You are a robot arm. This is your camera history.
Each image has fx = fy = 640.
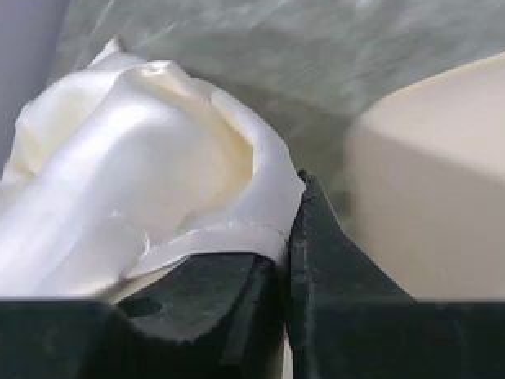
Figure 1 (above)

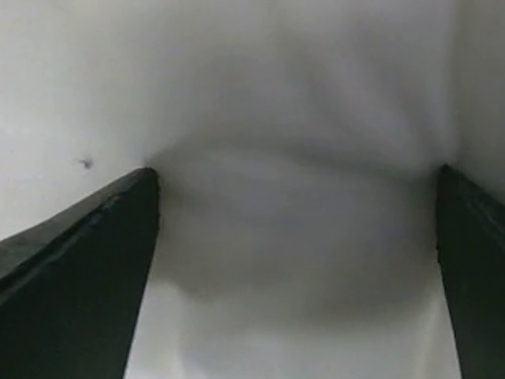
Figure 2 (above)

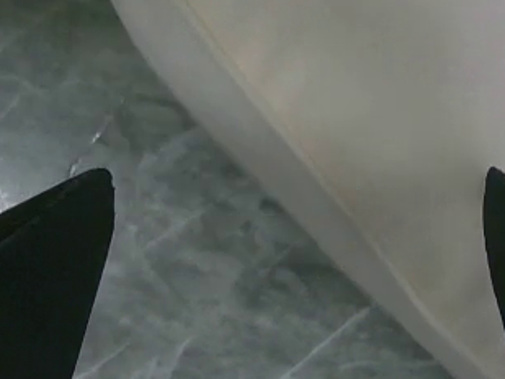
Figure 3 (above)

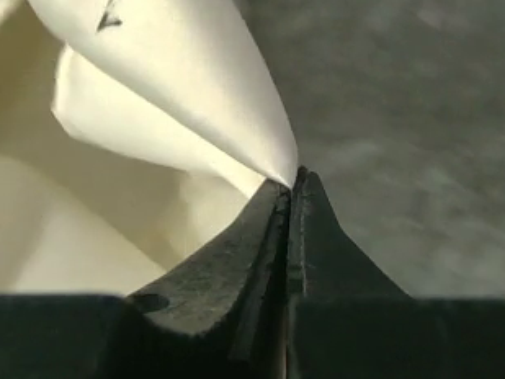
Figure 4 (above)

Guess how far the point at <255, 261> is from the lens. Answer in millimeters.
Approximately 95 mm.
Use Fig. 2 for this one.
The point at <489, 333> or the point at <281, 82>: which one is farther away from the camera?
That's the point at <281, 82>.
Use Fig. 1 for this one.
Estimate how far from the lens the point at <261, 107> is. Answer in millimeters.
408 mm from the camera.
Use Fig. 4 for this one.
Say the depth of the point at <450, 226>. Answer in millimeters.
462 mm from the camera.
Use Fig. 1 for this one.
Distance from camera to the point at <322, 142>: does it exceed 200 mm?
yes
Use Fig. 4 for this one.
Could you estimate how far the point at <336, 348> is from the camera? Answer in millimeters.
I'd say 33 mm.
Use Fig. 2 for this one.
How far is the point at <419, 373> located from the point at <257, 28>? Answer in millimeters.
I get 87 mm.
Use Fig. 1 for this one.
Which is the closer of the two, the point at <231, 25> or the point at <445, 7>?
The point at <445, 7>, it seems.
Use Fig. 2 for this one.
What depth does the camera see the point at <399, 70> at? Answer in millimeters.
Close to 123 mm.
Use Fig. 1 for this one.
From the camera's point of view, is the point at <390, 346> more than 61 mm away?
no
